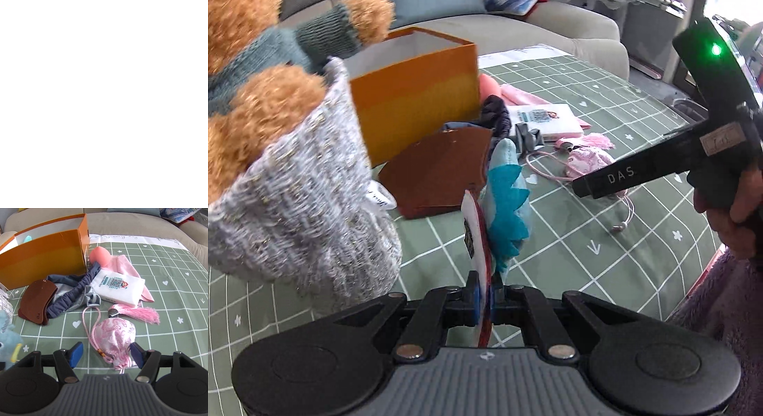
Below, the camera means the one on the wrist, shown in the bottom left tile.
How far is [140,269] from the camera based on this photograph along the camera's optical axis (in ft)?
0.909

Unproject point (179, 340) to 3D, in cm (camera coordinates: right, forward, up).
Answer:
(12.5, 17.1, -4.7)

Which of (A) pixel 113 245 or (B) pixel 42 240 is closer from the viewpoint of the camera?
(B) pixel 42 240

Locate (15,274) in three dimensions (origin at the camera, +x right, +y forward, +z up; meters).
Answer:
(-0.217, 0.232, 0.094)

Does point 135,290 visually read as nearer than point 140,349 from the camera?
No

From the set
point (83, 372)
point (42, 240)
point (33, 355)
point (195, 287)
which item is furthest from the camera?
point (195, 287)

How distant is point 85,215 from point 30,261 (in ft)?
0.675

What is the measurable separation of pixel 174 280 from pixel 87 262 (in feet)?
0.696

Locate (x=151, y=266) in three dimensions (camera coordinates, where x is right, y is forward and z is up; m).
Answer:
(0.120, 0.283, 0.117)

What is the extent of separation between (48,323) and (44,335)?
0.023 metres

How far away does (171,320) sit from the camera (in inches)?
7.64

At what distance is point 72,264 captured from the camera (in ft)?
0.783

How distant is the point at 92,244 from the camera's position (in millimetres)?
369

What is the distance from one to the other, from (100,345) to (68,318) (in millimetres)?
86

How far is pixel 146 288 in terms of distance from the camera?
0.240 meters

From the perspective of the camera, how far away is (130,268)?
0.874 feet

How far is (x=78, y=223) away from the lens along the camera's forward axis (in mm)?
317

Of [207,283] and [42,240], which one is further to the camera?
[207,283]

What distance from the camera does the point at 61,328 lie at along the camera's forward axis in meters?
0.198

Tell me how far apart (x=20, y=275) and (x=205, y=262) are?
33.42 inches

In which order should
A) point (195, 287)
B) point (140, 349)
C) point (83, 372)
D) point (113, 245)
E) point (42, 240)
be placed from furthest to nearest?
1. point (113, 245)
2. point (195, 287)
3. point (42, 240)
4. point (83, 372)
5. point (140, 349)

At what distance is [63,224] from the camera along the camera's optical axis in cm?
31.4

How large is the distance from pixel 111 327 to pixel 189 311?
6.66 inches
